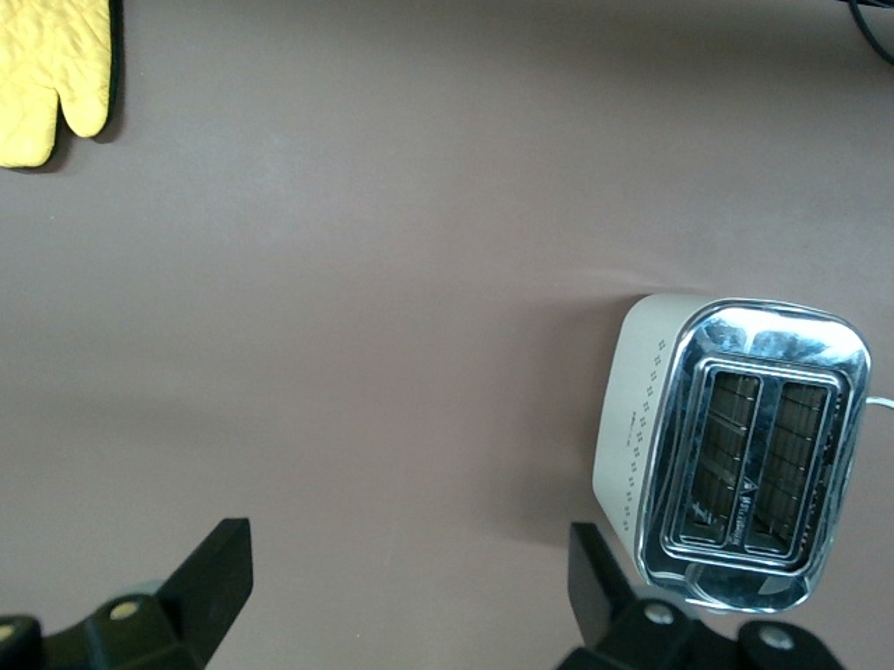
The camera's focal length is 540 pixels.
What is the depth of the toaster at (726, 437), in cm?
42.7
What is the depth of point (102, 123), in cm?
56.8
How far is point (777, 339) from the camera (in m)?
0.403
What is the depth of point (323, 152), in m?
0.573
